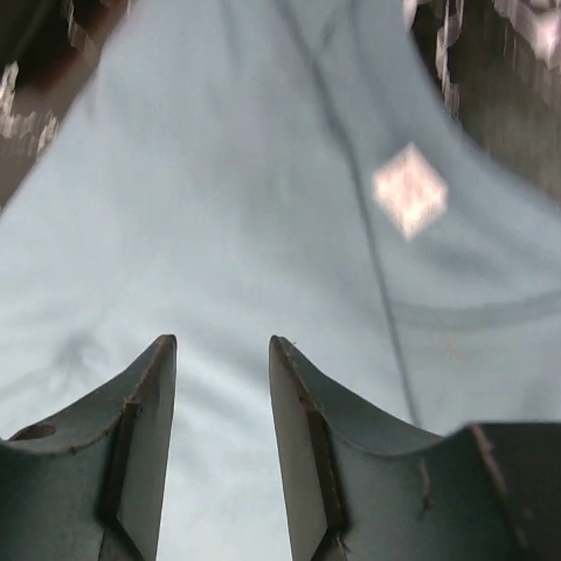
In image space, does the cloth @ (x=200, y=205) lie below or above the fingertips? above
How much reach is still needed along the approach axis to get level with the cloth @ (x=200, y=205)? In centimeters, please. 10.4
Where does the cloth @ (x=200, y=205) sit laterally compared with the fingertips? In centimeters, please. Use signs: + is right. -1.2
